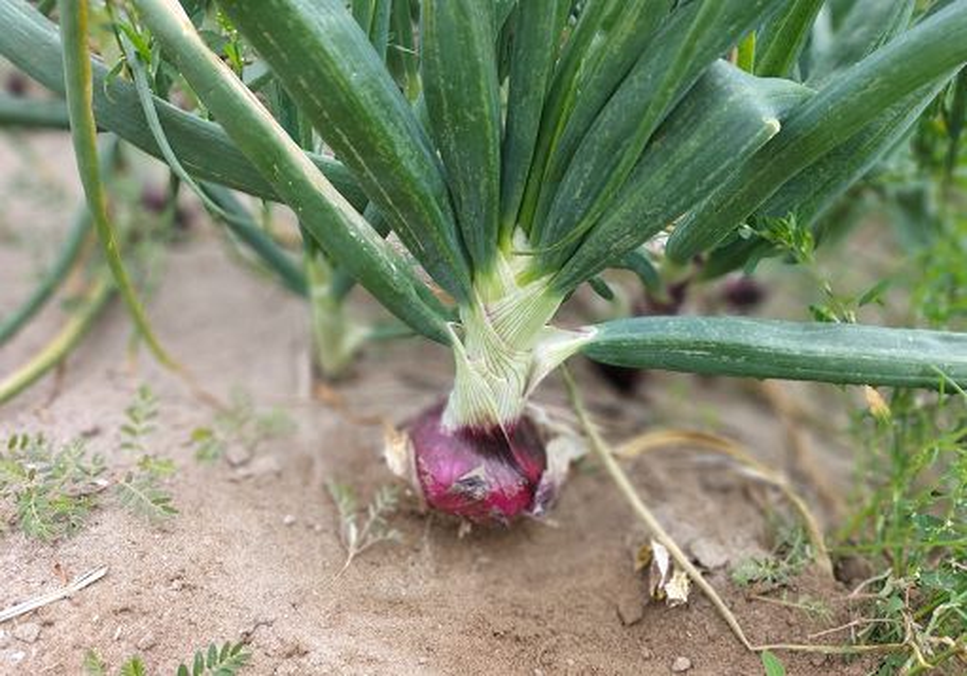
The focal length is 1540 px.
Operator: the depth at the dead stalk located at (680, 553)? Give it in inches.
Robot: 29 in
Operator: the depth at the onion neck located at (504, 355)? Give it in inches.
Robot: 28 in
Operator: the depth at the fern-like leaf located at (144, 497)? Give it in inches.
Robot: 28 in
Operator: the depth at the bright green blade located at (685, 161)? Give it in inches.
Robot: 25 in
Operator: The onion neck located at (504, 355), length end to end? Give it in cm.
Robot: 8 cm
